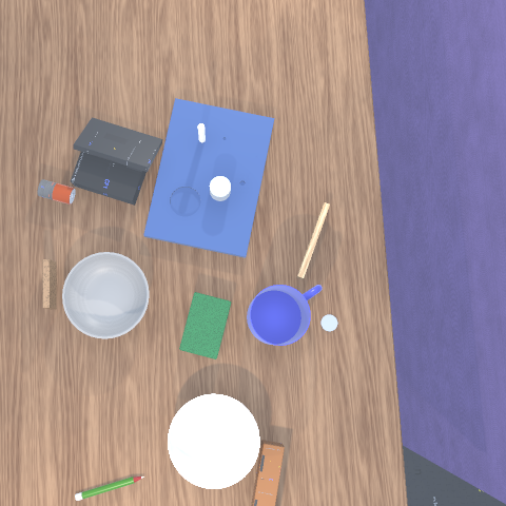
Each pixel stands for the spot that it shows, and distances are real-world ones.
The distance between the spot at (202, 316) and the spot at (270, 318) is 10 centimetres.
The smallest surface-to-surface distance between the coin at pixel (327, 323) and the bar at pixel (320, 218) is 6 centimetres.
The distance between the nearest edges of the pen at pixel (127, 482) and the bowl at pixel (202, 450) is 6 centimetres.
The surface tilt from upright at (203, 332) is 90 degrees.
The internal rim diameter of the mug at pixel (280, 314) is 8 centimetres.
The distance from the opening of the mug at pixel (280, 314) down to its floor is 9 centimetres.
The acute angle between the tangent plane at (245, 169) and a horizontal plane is 0 degrees.
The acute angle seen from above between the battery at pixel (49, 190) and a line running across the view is 15 degrees.
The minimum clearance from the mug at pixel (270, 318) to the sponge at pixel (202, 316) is 3 centimetres.
